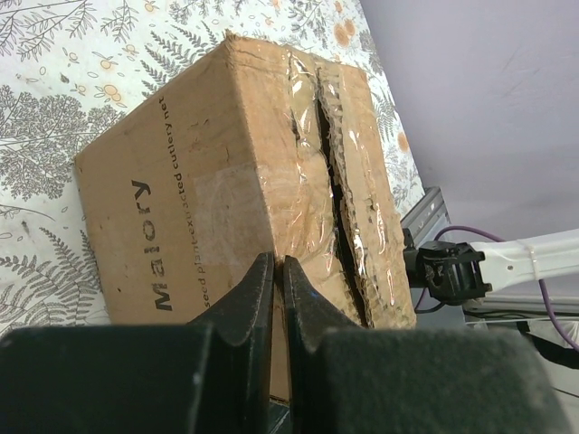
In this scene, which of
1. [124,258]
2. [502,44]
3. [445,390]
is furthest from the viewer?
[502,44]

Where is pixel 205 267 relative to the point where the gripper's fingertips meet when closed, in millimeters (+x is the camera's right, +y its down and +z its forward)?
(-36, 5, 24)

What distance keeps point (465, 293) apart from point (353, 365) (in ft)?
1.738

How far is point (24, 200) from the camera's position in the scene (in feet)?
0.874

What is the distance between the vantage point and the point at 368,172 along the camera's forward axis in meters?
0.190

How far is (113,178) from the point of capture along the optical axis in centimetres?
23.3

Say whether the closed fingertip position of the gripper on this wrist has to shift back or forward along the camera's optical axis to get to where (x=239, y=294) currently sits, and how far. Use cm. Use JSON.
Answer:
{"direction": "back", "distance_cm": 5.0}

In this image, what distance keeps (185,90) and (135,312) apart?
164 millimetres

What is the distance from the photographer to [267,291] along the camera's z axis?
10.4 cm

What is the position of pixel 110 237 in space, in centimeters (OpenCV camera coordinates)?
(-12.4, 1.2, 25.5)

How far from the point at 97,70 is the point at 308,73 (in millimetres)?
238

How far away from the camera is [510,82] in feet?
2.025

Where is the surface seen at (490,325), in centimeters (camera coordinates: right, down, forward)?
(48.3, 24.5, 81.5)

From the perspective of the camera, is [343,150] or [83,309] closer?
[343,150]

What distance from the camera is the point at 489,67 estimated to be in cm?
62.6

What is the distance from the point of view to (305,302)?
0.304 feet

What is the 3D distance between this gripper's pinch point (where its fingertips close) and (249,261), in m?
0.013

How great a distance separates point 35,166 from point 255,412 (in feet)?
0.955

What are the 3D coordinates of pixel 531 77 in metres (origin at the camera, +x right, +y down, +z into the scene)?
(0.424, -0.243, 0.596)

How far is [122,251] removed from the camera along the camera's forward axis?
244 mm

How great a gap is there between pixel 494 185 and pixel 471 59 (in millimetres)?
250

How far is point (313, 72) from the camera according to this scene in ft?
0.579

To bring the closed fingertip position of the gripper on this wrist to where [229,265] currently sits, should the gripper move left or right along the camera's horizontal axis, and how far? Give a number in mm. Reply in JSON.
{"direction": "left", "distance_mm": 23}

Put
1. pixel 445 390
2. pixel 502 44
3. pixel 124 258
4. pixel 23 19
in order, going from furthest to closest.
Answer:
1. pixel 502 44
2. pixel 23 19
3. pixel 124 258
4. pixel 445 390

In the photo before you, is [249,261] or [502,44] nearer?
[249,261]

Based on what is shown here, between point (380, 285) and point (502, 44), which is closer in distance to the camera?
point (380, 285)

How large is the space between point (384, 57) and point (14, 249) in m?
0.715
